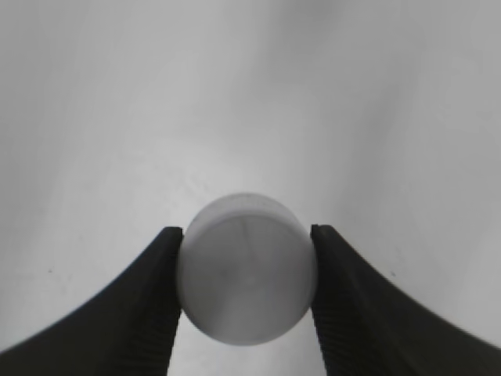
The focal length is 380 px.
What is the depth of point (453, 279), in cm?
29.2
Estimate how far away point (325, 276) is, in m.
0.101
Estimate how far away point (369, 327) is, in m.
0.069
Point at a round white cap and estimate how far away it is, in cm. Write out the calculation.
Pixel: (246, 269)
Endpoints: (177, 269), (315, 269)
Size in pixels = 315 - 177 = 138 px
True size ≈ 3.8 cm
Depth = focal length * true size / size in pixels = 380 * 3.8 / 138 = 10.5 cm
